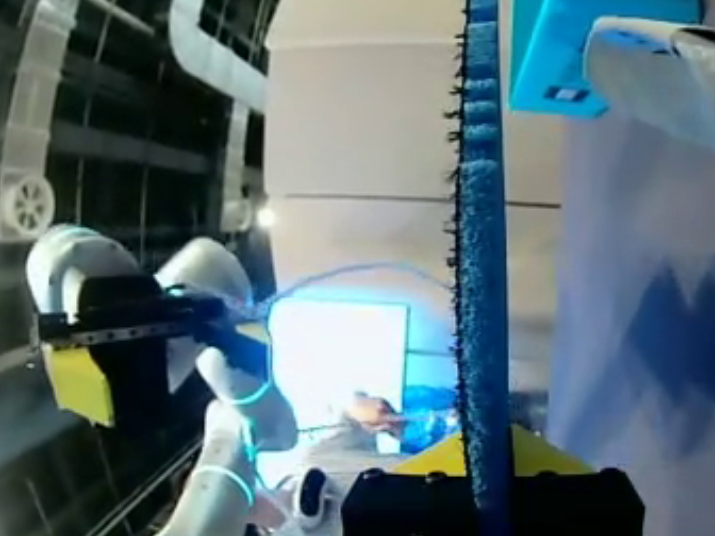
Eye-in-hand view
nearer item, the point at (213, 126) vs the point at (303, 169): the point at (303, 169)
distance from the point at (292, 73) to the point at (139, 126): 344 cm
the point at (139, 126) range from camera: 442 cm
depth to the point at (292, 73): 186 cm
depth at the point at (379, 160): 190 cm
